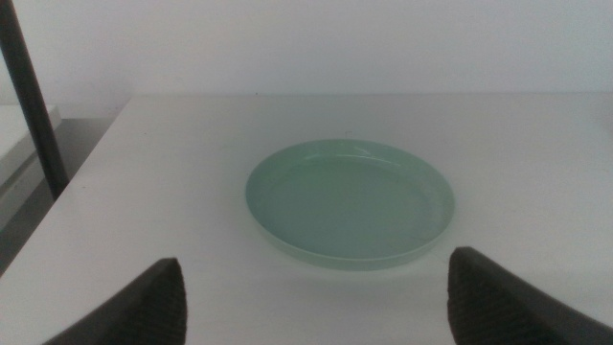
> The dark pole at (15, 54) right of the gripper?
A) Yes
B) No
B
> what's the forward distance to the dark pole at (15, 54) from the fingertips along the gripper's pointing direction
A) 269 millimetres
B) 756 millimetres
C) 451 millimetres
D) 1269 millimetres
A
